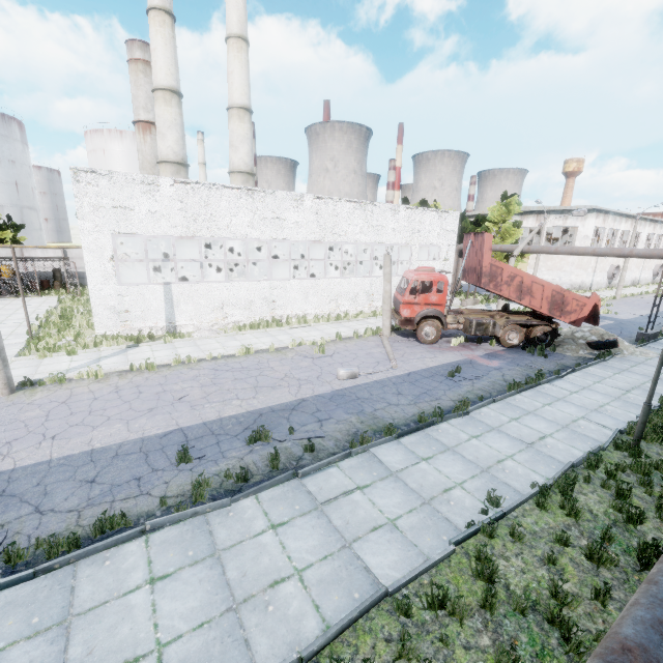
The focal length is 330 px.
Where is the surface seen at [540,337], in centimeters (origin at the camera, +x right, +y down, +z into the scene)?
(1093, 30, 1736)

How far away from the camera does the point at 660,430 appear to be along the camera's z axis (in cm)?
952

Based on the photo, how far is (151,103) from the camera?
2685 inches

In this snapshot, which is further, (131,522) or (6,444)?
(6,444)

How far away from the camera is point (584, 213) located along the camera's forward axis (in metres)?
23.8

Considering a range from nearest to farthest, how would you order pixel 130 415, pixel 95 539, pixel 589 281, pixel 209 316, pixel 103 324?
pixel 95 539, pixel 130 415, pixel 103 324, pixel 209 316, pixel 589 281

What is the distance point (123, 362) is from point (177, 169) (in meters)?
26.2

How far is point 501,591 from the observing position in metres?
5.16

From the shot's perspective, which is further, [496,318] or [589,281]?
[589,281]

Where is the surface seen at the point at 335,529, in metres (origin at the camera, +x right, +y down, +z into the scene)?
(0.07, 3.68, 6.16)

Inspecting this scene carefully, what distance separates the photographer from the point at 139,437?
8.76 m

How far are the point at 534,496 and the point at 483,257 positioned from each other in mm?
12056

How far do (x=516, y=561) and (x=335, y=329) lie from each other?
15370mm

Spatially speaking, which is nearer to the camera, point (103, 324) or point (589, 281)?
point (103, 324)

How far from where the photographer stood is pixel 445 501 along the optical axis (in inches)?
272

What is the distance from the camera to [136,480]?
7.24 meters

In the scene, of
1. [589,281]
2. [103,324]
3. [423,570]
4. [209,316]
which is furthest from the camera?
[589,281]

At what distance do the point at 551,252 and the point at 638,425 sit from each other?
58.9ft

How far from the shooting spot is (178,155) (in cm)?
3247

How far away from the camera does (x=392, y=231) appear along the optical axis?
976 inches

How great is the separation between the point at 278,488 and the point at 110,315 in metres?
14.3

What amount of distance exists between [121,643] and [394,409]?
8.11m

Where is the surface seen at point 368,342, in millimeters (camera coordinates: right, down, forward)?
(1983, 587, 17875)
